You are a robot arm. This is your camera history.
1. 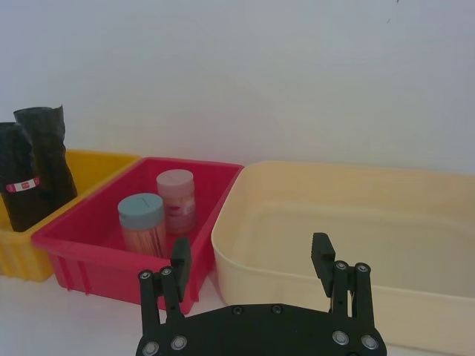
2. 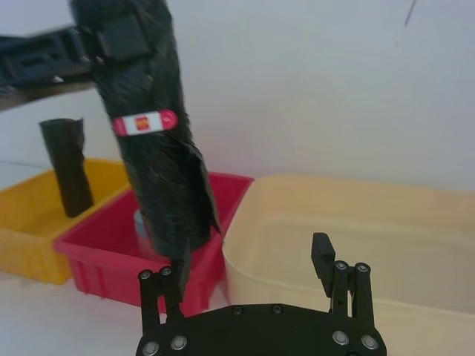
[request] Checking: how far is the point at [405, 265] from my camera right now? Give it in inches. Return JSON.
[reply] {"answer_in": 14.1}
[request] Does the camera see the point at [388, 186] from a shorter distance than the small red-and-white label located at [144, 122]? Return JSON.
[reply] {"answer": false}
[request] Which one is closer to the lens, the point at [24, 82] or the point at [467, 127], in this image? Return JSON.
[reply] {"answer": "point at [24, 82]"}
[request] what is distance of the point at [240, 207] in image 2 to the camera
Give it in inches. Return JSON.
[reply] {"answer_in": 13.8}
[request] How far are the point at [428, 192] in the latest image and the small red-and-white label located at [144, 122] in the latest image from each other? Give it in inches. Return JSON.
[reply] {"answer_in": 14.8}
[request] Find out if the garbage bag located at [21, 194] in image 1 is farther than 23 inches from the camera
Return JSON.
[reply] {"answer": false}
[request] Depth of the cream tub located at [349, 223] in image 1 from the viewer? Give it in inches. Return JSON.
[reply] {"answer_in": 15.8}
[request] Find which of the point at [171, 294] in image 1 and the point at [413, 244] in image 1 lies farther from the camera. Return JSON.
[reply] {"answer": "point at [413, 244] in image 1"}
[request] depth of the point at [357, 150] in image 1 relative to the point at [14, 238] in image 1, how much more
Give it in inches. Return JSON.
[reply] {"answer_in": 5.9}
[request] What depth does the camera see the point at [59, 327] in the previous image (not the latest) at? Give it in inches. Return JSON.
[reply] {"answer_in": 10.7}
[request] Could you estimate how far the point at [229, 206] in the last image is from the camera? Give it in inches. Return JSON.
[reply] {"answer_in": 17.7}
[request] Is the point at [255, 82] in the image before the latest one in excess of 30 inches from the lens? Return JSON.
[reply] {"answer": false}
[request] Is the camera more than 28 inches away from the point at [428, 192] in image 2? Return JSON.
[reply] {"answer": false}
